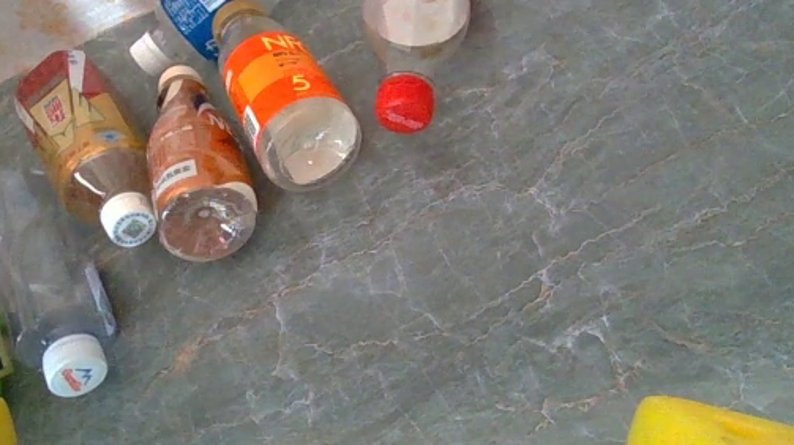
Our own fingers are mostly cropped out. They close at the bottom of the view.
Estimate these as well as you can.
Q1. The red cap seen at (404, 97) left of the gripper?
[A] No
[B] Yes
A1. [A]

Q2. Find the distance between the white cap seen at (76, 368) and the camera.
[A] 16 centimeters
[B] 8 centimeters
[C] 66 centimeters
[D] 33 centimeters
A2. [D]

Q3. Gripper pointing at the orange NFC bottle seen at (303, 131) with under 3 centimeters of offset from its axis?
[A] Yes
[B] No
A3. [B]

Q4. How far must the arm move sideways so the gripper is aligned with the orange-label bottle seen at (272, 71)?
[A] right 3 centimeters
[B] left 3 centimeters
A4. [B]

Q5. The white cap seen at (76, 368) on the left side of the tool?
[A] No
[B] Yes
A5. [B]

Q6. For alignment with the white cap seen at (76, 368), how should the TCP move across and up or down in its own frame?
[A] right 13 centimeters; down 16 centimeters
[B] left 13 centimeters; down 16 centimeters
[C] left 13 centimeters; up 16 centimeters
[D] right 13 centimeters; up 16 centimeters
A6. [B]

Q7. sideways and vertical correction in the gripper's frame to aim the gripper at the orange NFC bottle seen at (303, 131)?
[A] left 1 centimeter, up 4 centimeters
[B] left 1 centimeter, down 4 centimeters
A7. [B]

